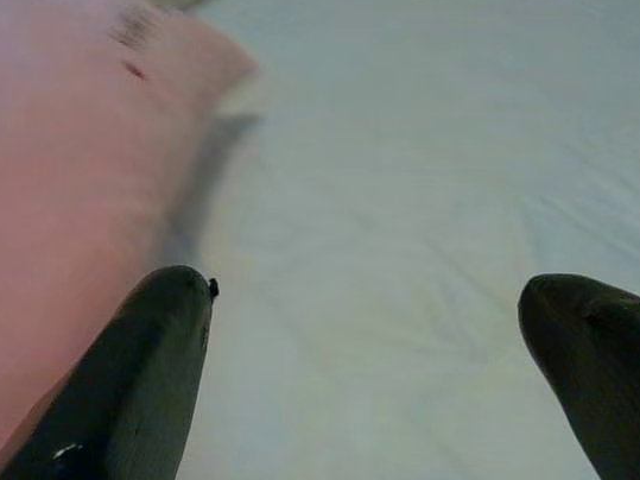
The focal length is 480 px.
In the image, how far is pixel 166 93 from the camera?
304mm

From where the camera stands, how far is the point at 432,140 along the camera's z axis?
0.429 metres

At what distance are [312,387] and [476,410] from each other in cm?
8.2

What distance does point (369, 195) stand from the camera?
1.204ft

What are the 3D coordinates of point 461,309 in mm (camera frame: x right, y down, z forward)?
(83, 41, 282)

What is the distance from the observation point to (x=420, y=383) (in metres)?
0.247

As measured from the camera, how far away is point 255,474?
0.214 m

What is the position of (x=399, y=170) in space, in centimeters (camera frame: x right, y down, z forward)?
(6.5, -5.6, 39.2)

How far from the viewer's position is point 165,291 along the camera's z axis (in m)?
0.088

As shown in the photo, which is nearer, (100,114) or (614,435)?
(614,435)

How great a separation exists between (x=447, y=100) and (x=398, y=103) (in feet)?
0.168

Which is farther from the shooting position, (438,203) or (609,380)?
(438,203)

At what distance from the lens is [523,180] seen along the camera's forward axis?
384 mm

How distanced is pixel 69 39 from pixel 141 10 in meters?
0.082

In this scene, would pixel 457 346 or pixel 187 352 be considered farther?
pixel 457 346

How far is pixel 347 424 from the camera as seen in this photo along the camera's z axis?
0.757 ft

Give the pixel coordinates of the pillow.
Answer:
(38, 181)

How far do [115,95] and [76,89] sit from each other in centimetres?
2.3
